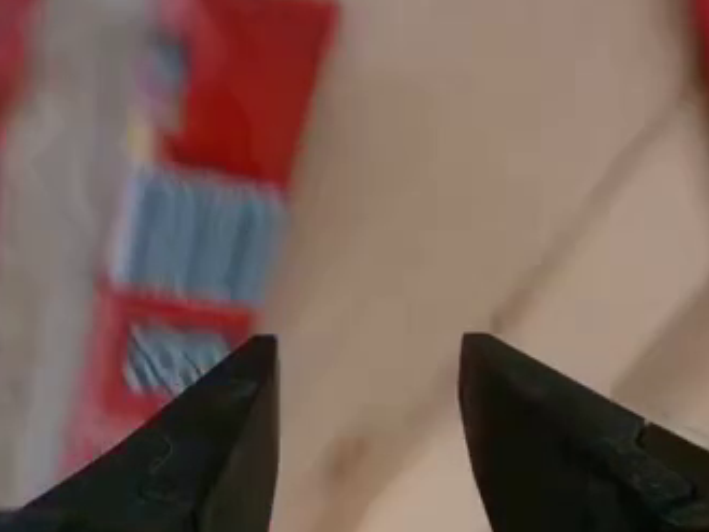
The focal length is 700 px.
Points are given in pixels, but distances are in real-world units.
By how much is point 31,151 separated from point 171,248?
0.037m

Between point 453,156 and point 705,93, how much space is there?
0.074m

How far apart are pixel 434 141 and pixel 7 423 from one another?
4.92 inches

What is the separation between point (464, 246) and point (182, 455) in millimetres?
135

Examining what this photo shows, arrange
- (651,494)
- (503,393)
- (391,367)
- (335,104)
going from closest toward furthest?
(651,494)
(503,393)
(335,104)
(391,367)

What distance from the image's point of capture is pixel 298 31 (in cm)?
15.4

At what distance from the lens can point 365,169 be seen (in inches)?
6.98

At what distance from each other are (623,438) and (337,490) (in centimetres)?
14.3

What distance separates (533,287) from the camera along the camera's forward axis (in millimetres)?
200

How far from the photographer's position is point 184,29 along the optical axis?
0.481ft

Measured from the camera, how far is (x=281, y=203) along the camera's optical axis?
0.163 m

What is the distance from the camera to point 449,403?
0.203 m

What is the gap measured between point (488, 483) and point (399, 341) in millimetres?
102

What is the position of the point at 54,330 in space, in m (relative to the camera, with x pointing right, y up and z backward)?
(-0.069, -0.015, -0.156)

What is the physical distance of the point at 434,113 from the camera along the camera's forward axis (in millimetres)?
178

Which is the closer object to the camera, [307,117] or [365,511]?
[307,117]

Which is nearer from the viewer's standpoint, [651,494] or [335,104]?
[651,494]

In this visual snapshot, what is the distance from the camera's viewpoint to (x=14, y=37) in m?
0.138

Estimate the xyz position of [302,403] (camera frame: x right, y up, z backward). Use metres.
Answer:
(-0.015, -0.038, -0.191)

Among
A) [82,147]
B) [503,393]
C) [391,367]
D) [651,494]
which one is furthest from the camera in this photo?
[391,367]

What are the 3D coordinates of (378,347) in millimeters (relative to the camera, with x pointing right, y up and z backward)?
(6, -22, -192)

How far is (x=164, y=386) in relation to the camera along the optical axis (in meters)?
0.166

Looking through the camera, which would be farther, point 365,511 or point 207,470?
point 365,511
